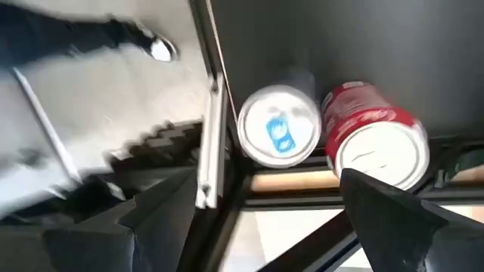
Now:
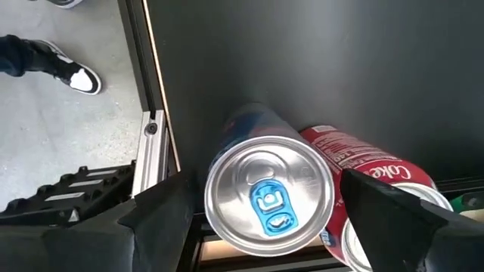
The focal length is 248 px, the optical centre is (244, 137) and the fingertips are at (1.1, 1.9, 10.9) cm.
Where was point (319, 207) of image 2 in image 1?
[312, 137]
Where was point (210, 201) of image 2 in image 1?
[242, 130]
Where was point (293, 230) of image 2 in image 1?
[294, 151]
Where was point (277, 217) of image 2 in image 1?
[283, 142]
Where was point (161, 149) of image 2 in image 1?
[222, 106]
